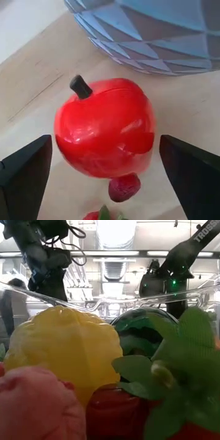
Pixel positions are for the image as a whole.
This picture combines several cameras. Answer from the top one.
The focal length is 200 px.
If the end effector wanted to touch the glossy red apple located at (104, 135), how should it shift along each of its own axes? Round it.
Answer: Left: 1 cm / up: 1 cm / back: 2 cm.
